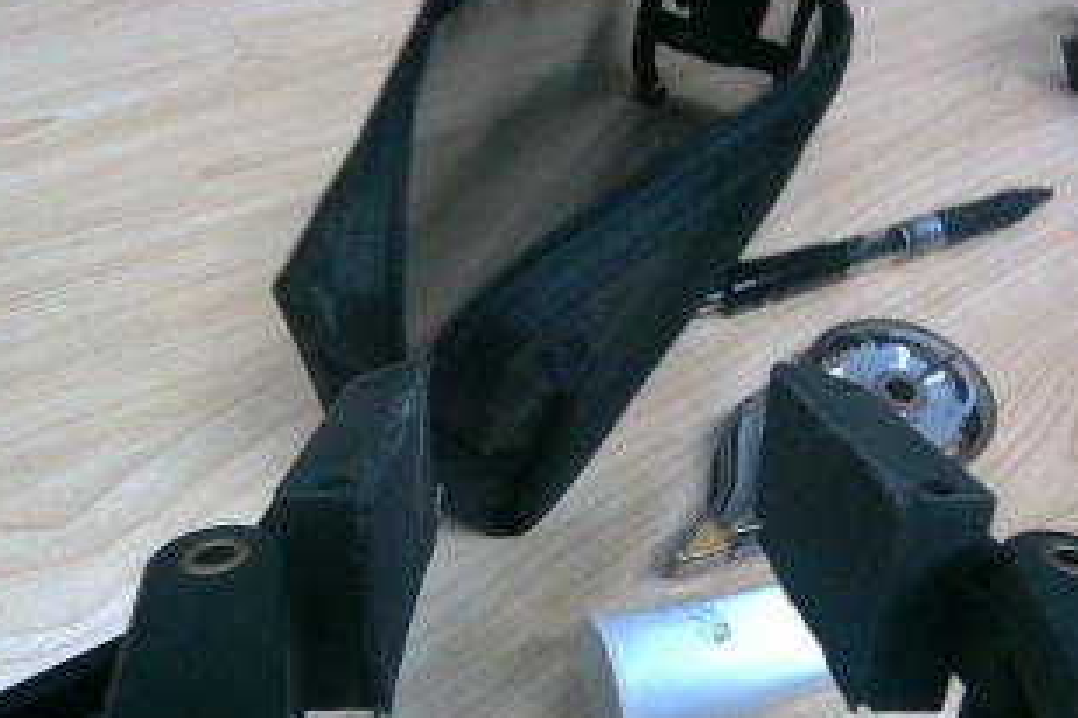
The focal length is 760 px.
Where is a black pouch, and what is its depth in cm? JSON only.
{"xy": [572, 162], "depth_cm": 26.7}
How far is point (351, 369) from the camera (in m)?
0.152
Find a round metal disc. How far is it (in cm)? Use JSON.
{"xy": [890, 355], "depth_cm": 20.3}
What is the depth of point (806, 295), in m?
0.235
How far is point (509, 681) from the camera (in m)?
0.161
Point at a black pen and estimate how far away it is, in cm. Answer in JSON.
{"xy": [792, 271], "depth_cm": 22.8}
